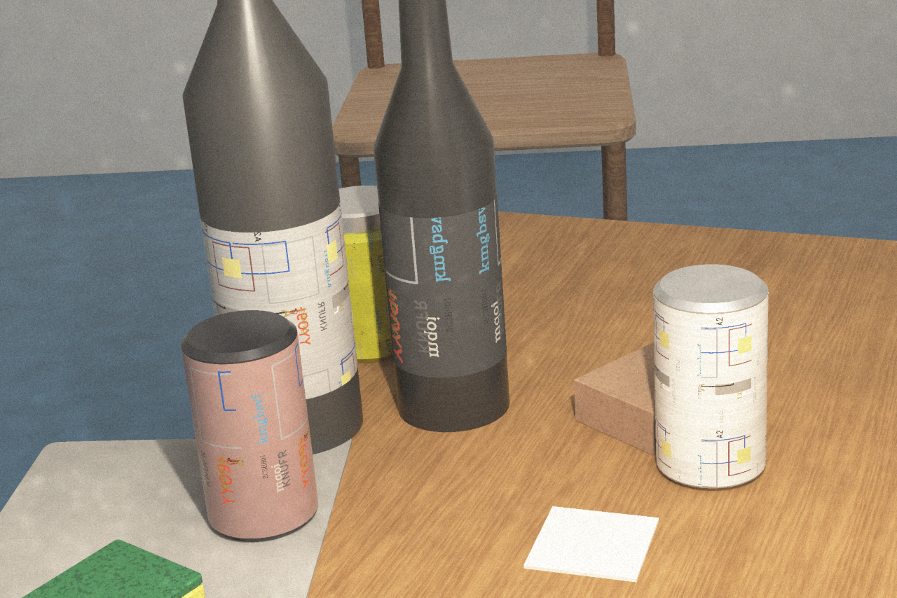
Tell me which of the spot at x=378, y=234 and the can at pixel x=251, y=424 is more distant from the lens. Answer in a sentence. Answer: The spot at x=378, y=234 is the more distant one.
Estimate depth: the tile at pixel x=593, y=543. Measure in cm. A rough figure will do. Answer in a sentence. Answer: The depth is 84 cm.
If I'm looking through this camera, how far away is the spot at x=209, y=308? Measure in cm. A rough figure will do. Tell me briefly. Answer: Roughly 276 cm from the viewpoint.
